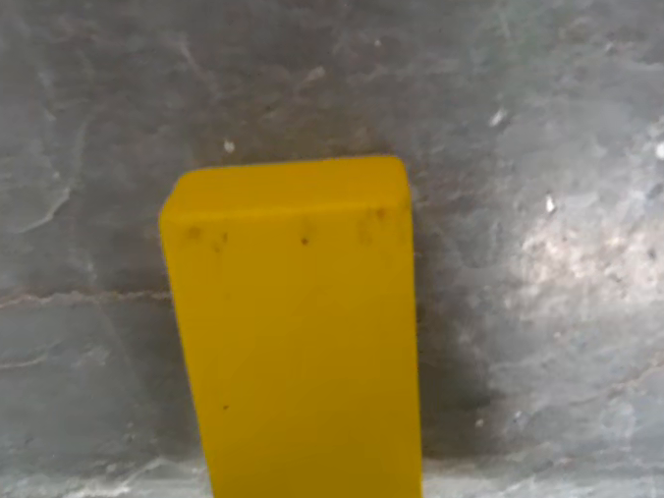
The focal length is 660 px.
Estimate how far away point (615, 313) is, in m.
0.098
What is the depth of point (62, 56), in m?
0.084
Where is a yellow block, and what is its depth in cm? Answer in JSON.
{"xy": [286, 239], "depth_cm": 7.5}
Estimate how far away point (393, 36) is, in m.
0.083
